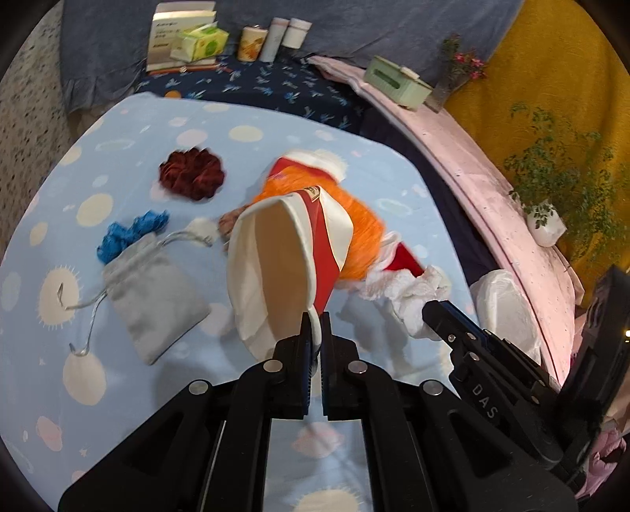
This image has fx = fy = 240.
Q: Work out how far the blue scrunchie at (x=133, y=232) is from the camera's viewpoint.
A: 17.5 cm
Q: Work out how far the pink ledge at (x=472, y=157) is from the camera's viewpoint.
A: 69.8 cm
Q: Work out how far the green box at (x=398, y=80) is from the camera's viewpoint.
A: 54.7 cm
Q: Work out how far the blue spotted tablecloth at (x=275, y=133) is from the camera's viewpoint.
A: 35.0 cm
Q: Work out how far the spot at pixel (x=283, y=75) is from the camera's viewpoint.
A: 62.7 cm
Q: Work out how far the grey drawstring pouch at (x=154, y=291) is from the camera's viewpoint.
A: 16.8 cm
